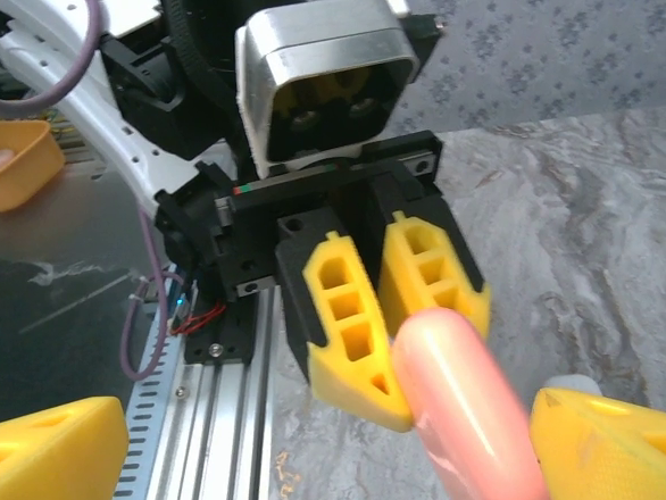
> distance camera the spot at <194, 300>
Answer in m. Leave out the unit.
0.478
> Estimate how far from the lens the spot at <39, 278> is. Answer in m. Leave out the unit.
0.555
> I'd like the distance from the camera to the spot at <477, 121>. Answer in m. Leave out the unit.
0.717
